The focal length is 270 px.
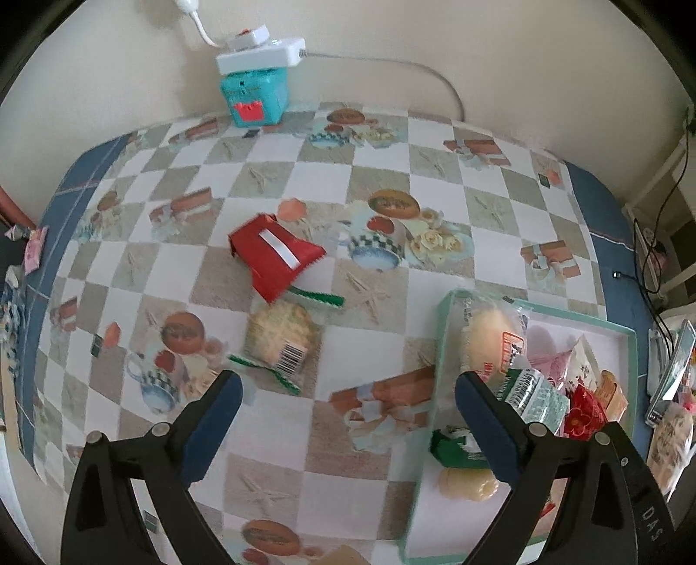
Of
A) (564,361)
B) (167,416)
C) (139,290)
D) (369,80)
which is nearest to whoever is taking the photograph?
(564,361)

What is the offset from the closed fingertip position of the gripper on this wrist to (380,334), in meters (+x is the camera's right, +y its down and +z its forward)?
(0.028, -0.006, 0.084)

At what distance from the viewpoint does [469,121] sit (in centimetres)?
32.4

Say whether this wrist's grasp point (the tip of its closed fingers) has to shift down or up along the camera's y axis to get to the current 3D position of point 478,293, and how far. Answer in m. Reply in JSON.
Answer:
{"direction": "up", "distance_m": 0.039}

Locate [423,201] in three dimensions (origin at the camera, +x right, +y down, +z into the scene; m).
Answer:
(0.081, -0.102, 0.261)

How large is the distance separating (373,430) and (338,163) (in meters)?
0.274

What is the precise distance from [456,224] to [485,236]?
0.113ft

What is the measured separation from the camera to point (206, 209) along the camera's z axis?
0.842 ft

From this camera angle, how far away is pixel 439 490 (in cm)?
16.8

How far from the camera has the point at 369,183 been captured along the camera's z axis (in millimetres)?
268

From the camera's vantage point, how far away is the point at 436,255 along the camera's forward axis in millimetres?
240

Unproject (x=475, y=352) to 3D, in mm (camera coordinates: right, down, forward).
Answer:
(88, 37, 165)

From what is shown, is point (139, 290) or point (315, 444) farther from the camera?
point (139, 290)

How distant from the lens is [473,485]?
142 mm

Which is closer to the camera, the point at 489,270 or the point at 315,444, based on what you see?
the point at 315,444

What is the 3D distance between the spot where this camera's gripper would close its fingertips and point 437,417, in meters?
0.086

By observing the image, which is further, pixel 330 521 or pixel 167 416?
pixel 167 416

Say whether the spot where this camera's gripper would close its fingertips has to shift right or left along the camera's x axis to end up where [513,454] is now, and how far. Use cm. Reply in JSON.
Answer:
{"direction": "right", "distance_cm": 5.1}

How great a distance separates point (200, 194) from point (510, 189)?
384mm

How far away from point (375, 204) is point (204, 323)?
0.659 ft

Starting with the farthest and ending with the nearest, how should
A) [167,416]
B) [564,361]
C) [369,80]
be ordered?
[369,80] → [167,416] → [564,361]

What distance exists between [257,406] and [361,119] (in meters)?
0.369

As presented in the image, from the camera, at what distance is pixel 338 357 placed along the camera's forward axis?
208 mm

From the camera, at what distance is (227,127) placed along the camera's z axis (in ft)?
1.025

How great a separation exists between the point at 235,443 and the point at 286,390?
0.214ft

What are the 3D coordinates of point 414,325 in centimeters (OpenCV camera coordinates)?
(5.7, 2.3, 21.7)

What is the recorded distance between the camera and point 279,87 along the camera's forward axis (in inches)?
10.60
